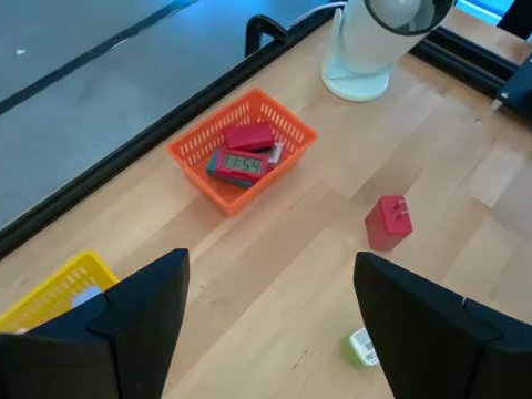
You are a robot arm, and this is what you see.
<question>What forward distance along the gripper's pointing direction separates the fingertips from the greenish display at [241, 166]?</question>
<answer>roughly 0.336 m</answer>
